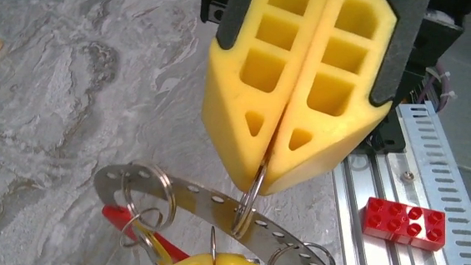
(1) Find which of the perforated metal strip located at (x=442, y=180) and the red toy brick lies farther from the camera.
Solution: My answer is the perforated metal strip.
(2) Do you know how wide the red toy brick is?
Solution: My estimate is 0.035 metres.
